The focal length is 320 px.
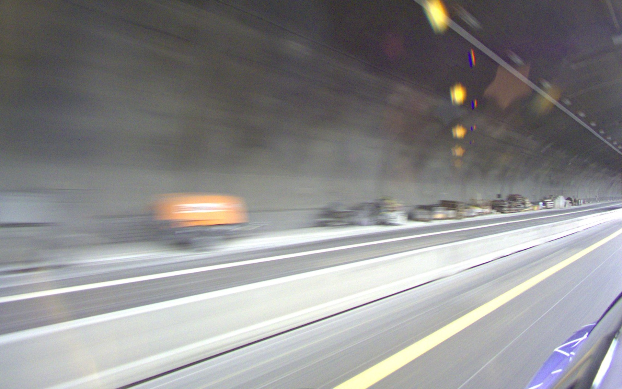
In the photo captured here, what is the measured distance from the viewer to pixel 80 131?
821 centimetres

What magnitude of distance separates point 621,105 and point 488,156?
37.1ft

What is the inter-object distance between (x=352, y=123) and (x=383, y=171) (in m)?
3.81

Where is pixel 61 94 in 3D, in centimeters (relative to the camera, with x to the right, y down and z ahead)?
(-592, -222, 775)

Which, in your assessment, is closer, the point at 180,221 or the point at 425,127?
the point at 180,221

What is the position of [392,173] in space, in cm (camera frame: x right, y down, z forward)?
(458, -90, 1718)

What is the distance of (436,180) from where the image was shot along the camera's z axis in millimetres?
20241

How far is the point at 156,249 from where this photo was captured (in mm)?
8076

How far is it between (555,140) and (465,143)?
14981 millimetres

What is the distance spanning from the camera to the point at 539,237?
935cm

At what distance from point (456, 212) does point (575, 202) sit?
33237mm

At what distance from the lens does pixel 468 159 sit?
2233 cm

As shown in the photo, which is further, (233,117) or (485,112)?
(485,112)

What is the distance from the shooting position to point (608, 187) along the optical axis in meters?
66.2

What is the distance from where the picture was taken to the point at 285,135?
1215 centimetres

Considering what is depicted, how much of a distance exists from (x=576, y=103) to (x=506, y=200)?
25.6ft

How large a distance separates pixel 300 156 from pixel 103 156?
22.1ft

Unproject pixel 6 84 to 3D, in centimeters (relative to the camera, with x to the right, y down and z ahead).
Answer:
(-664, -226, 711)

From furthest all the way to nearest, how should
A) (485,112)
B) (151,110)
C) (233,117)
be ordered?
(485,112)
(233,117)
(151,110)

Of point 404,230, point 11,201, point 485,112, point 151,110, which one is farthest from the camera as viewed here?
point 485,112

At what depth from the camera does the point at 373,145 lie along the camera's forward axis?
1551cm

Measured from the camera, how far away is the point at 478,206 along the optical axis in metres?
21.3

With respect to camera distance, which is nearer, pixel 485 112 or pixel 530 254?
pixel 530 254
